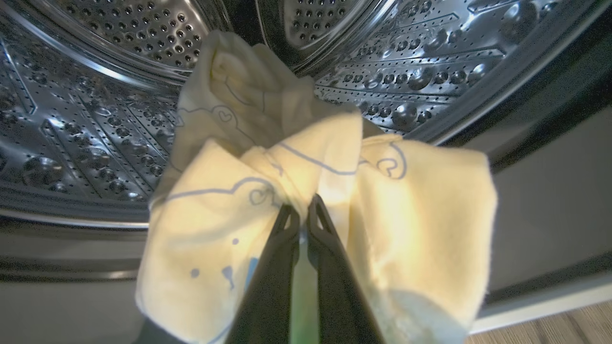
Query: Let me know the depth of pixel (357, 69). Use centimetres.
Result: 29.9
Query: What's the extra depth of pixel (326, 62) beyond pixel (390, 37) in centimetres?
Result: 5.1
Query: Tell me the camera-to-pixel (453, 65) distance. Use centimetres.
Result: 22.5
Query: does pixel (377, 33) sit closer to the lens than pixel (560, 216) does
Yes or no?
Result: no
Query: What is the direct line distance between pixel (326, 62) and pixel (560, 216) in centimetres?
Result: 30.7
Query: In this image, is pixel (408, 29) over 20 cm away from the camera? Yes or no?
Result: yes
